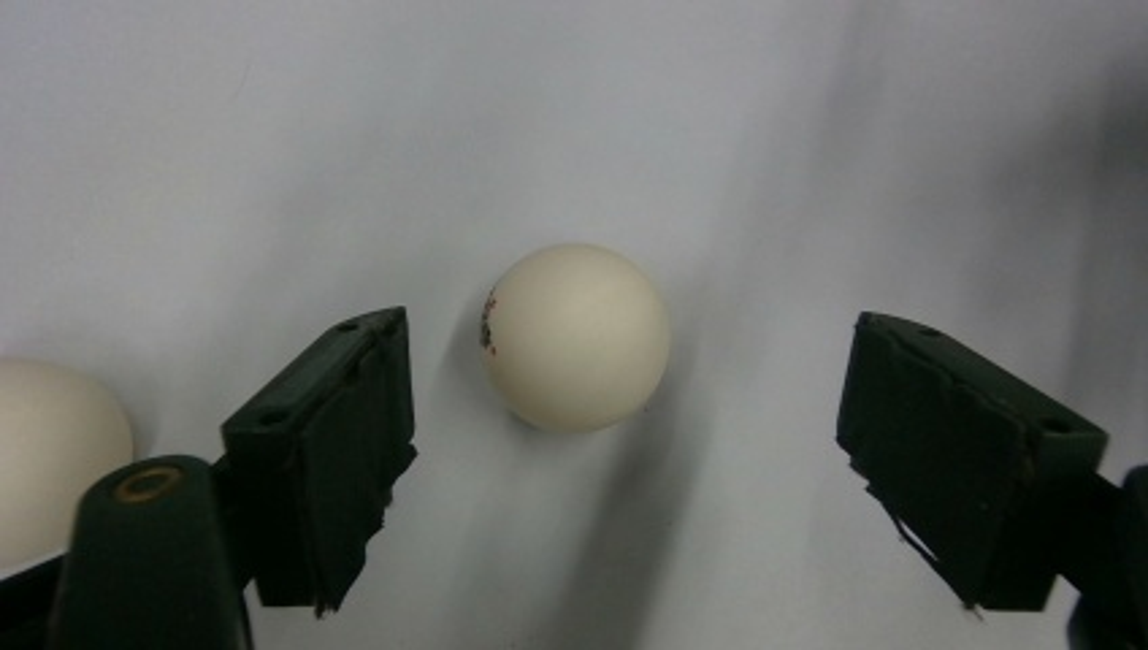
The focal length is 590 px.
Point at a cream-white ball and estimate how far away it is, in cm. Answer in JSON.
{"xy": [578, 337], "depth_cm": 10.8}
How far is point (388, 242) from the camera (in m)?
0.150
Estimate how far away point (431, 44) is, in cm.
16.4
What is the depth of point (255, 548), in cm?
6.7
